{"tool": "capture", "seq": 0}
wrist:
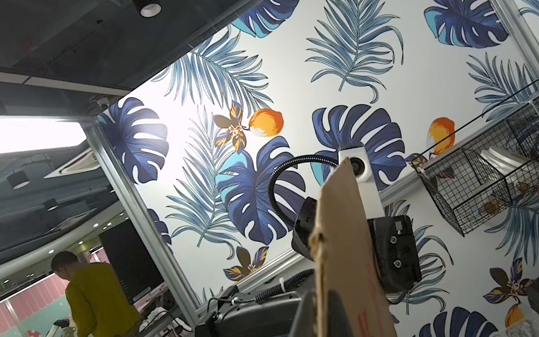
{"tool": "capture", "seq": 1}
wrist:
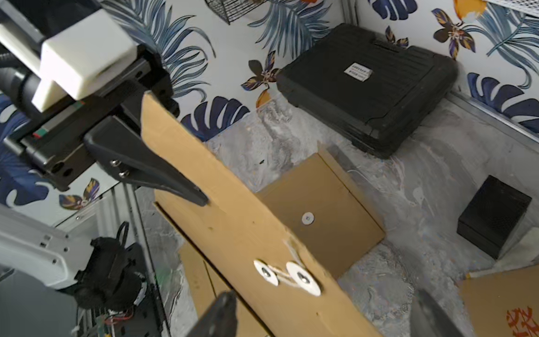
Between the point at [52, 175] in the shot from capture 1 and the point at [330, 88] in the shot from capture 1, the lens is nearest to the point at [52, 175] in the shot from capture 1.
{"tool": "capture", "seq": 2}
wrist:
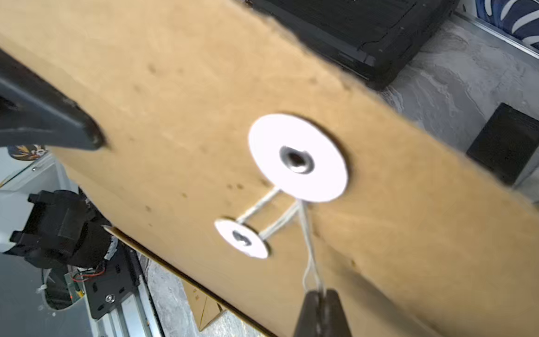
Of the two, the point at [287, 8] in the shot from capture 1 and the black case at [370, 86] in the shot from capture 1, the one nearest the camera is the black case at [370, 86] in the shot from capture 1.
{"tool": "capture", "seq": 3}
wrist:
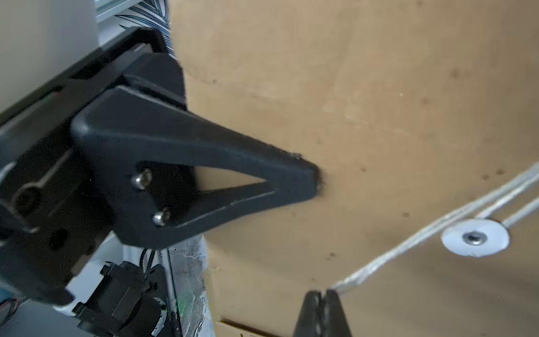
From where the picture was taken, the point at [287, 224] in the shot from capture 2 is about 10.1 centimeters away.
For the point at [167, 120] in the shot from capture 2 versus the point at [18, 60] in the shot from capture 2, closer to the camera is the point at [167, 120] in the shot from capture 2.
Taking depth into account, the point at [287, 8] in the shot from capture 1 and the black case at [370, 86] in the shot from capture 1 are 32.2 centimeters apart.
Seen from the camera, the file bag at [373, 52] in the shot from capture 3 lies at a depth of 7.8 centimeters.
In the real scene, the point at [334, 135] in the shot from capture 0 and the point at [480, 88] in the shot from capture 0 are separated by 37.6 centimeters, point to point.
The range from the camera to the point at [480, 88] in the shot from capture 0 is 67.3 centimeters.
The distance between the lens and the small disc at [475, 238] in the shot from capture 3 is 11.7 centimeters.
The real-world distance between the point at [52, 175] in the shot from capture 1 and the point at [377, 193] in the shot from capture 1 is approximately 51.3 centimeters.
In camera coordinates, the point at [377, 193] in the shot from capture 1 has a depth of 59.8 centimeters.
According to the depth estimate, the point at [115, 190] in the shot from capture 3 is 12.8 centimeters from the camera.
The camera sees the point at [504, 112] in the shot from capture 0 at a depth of 66.0 centimeters.
